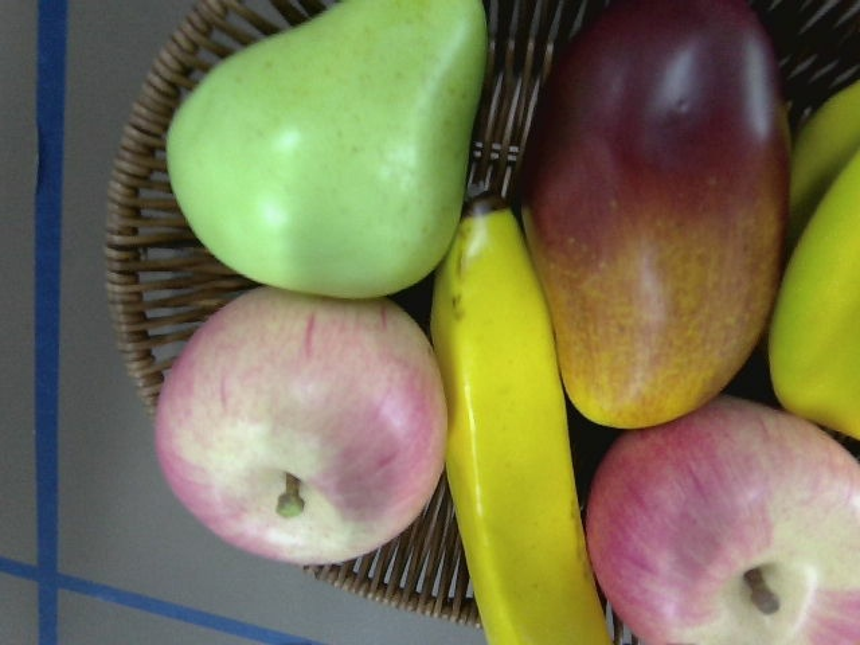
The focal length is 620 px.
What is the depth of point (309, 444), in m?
0.14
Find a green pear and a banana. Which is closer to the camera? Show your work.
Green pear: pixel (317, 148), depth ≈ 12.9 cm
Banana: pixel (508, 464), depth ≈ 16.0 cm
Depths: 12.9 < 16.0
Closer: green pear
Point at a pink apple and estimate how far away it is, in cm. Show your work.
Location: (303, 423)
Endpoints: (158, 412), (444, 442)
Size in pixels = √((444 − 158)² + (442 − 412)²) = 288 px
Real size ≈ 6.9 cm
Depth = focal length × real size ÷ size in pixels = 620 × 6.9 ÷ 288 = 14.9 cm
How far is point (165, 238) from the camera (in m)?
0.18
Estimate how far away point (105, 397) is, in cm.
24.7
